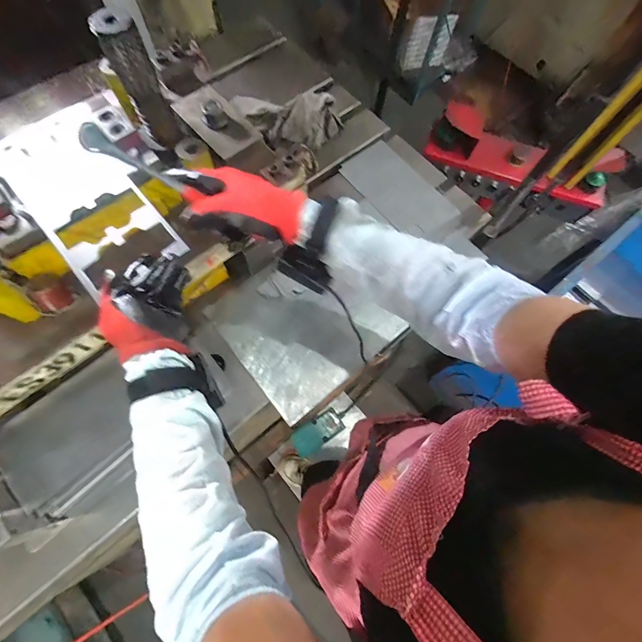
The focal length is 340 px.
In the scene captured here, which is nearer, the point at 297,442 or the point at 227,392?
the point at 227,392

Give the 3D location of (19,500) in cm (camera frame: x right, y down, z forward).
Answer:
(-38.8, 23.1, 43.6)

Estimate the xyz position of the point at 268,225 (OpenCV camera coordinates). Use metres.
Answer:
(-0.054, -0.100, 0.355)

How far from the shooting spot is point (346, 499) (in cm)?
45.6

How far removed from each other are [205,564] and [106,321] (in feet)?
0.817

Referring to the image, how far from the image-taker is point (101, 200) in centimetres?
43.6

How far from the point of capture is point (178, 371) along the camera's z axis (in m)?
0.358

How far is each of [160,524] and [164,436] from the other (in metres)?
0.069

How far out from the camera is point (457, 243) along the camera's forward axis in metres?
0.693

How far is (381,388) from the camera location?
1.429 metres

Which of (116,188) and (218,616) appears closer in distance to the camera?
(218,616)

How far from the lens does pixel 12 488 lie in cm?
43.8

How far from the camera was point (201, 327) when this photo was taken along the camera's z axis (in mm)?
598

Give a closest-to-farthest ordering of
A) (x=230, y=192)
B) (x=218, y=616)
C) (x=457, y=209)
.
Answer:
(x=218, y=616)
(x=230, y=192)
(x=457, y=209)

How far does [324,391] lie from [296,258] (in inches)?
10.61

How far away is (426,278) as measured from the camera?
1.146ft

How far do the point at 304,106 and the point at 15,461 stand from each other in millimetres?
771

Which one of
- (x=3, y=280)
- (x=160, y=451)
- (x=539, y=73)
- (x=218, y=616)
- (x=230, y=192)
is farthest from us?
(x=539, y=73)

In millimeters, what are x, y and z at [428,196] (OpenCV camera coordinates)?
(227, -264, 716)

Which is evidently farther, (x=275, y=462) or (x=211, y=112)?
(x=275, y=462)

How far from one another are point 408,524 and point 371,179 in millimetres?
651

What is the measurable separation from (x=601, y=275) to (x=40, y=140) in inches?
71.09

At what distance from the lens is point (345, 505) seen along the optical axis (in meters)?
0.449
